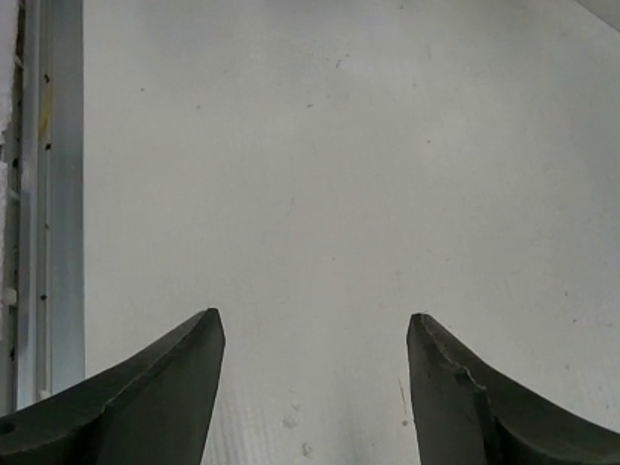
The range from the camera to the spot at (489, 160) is 0.320 m.
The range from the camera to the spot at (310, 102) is 0.345 m.
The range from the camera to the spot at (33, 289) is 0.320 m.
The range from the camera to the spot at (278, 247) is 0.312 m.
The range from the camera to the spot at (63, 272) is 0.322 m.
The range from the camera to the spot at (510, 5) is 0.360 m.
